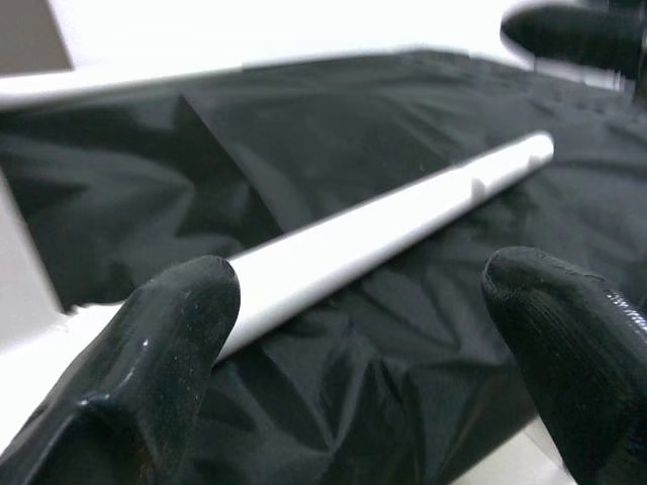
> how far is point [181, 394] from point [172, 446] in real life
Approximately 0.008 m.
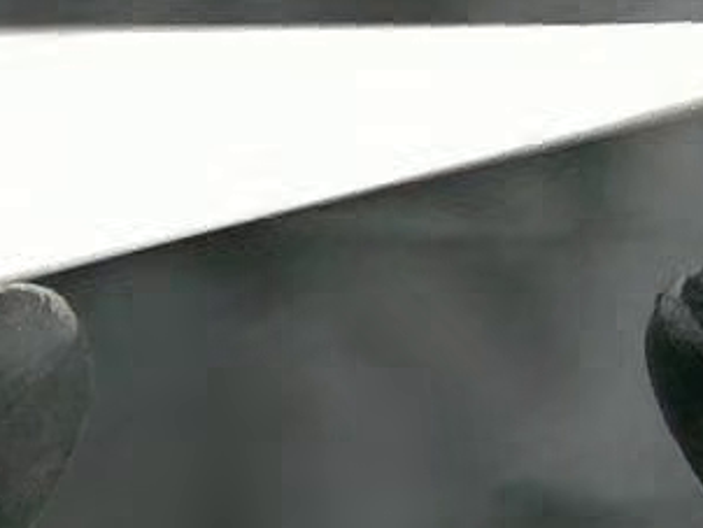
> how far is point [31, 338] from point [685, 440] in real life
Approximately 0.064 m.
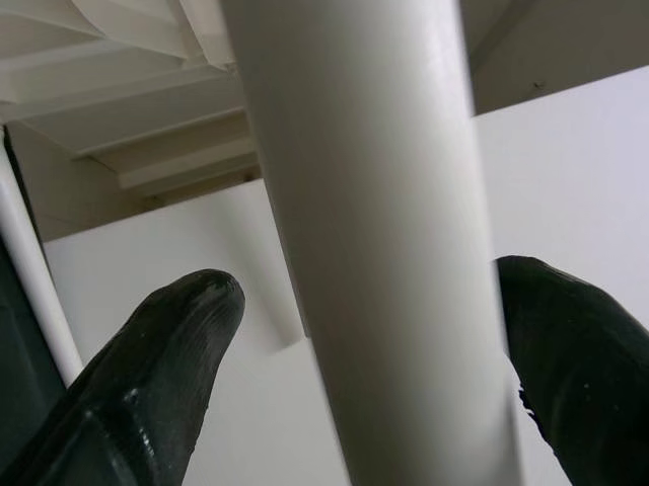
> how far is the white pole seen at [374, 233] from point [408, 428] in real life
Approximately 0.033 m.
